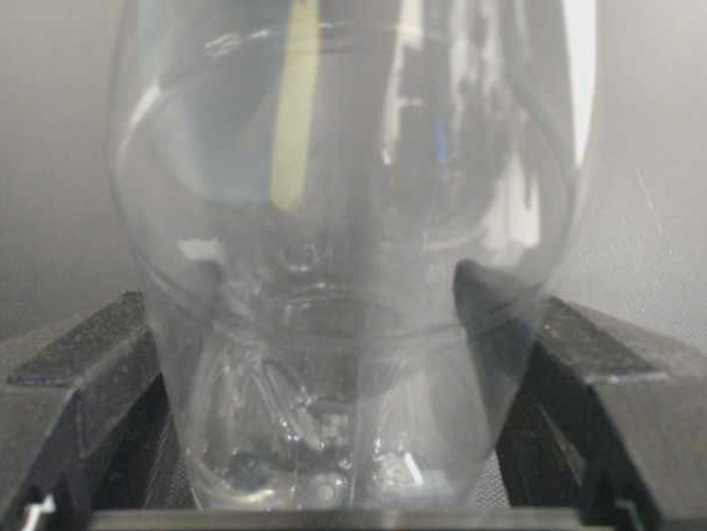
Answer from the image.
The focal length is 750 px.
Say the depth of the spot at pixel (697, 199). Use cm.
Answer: 18
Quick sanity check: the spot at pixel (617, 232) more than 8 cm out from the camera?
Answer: Yes.
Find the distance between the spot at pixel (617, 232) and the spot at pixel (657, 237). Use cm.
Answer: 1
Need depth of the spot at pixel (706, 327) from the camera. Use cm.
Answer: 17
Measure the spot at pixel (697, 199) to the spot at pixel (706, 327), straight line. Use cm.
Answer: 3
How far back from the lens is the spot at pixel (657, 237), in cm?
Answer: 18
